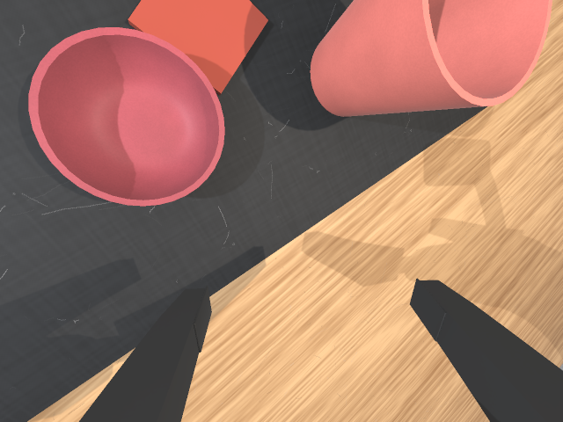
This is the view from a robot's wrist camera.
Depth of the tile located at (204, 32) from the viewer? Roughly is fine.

6 inches.

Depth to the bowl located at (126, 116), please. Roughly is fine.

5 inches.

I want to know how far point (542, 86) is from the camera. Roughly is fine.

11 inches.

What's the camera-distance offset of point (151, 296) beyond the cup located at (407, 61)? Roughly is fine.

2 inches.

